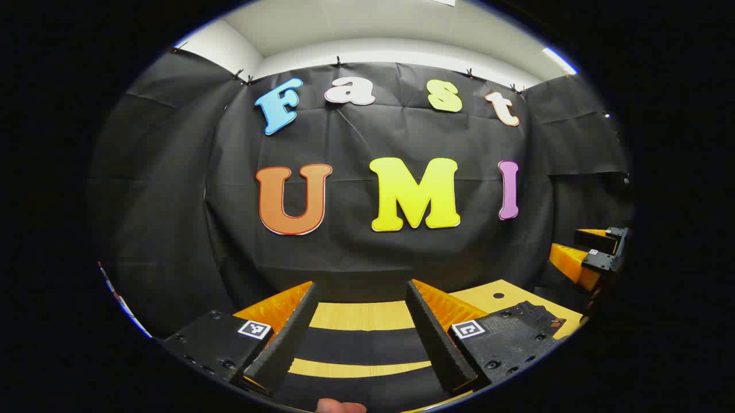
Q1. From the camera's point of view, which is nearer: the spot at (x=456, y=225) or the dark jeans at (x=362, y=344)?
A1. dark jeans at (x=362, y=344)

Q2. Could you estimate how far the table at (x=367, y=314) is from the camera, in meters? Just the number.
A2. 0.562

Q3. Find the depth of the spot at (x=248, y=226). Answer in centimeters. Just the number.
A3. 64.1

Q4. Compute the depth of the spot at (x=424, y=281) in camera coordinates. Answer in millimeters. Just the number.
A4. 658

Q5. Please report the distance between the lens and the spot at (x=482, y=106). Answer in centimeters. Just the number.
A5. 64.3

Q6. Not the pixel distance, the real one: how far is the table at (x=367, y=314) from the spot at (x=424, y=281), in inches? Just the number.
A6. 10.4

